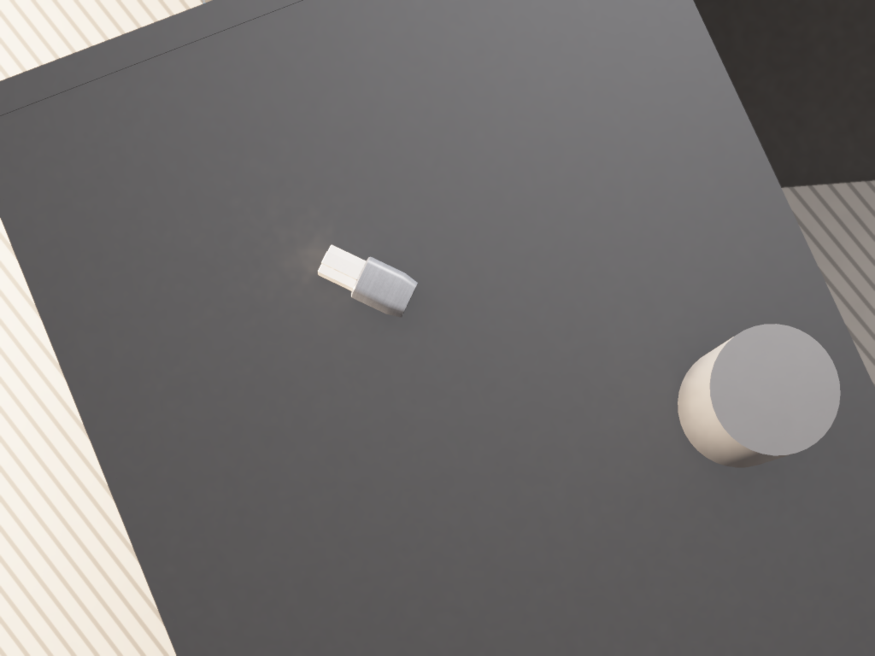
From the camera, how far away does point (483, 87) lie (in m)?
0.64

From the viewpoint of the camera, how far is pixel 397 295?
61.6cm

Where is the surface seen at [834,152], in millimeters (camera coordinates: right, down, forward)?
(289, -128, 1186)

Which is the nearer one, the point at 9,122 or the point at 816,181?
the point at 9,122

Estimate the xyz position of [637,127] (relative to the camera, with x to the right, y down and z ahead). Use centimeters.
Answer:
(7.9, -7.9, 64.6)

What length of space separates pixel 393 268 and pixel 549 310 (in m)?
0.06

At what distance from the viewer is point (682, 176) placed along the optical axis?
644 mm

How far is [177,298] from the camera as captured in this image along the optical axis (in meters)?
0.62

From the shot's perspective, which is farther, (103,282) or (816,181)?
(816,181)

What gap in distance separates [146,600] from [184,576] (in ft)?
2.02

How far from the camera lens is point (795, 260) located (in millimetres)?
642

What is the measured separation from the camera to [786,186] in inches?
50.43

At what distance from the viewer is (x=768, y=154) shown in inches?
46.17

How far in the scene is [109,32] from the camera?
4.163 ft

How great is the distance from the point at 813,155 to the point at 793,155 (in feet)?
0.06

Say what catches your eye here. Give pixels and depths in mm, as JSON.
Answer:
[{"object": "cylinder", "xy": [760, 396], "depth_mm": 578}]

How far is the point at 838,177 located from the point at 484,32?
2.243ft
